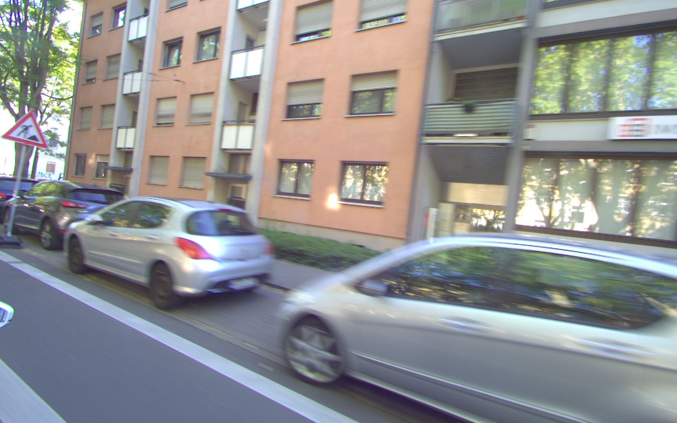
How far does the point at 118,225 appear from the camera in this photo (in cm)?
563

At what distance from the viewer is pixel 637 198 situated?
26.0 ft

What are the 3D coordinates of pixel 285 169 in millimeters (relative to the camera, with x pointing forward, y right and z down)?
(13872, -2161, -1993)

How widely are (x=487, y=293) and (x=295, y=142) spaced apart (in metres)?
10.4

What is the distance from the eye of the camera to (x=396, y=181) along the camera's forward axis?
35.7 ft

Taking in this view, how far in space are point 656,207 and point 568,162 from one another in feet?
6.62

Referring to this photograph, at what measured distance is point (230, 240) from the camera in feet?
16.7

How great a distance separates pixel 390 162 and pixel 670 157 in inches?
260

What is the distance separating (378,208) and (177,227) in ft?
23.6

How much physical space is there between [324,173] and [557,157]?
6989 millimetres

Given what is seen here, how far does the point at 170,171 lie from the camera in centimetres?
1701

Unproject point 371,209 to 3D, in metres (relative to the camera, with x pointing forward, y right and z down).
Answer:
(11.27, 1.01, -0.34)

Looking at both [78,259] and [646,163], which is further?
[646,163]

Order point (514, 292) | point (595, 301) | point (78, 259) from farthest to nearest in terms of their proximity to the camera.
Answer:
1. point (78, 259)
2. point (595, 301)
3. point (514, 292)

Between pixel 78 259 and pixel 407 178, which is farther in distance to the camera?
pixel 407 178

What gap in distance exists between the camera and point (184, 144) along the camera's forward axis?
16.5 m

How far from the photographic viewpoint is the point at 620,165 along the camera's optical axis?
330 inches

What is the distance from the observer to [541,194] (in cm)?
917

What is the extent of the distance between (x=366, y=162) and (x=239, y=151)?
6.11 metres

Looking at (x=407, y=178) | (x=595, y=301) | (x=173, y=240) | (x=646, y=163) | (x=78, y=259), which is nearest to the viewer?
(x=595, y=301)

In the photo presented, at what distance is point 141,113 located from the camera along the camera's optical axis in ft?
59.8

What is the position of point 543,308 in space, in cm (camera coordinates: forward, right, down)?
(364, 213, 88)

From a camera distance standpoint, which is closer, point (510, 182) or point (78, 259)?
point (78, 259)
